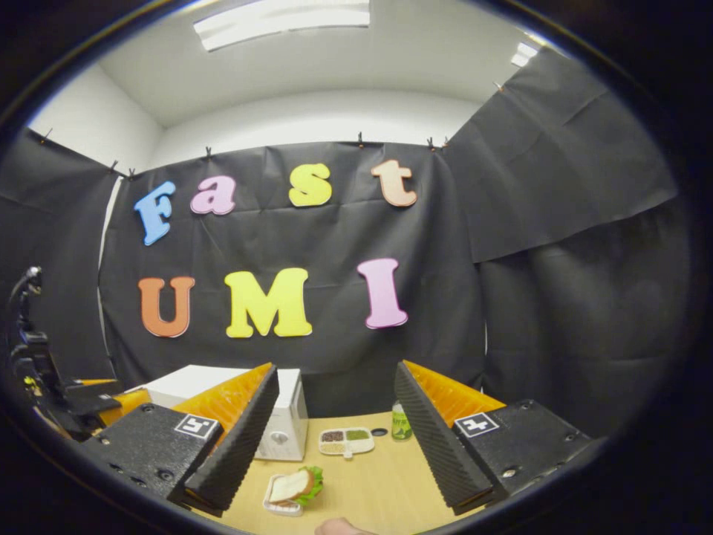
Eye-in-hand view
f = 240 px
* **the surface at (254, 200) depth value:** 1000 millimeters.
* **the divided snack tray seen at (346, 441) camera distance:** 541 millimeters.
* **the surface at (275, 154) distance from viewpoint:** 1067 millimeters.
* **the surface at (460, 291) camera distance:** 954 millimeters.
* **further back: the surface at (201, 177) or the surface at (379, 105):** The surface at (379, 105).
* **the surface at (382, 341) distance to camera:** 910 millimeters.
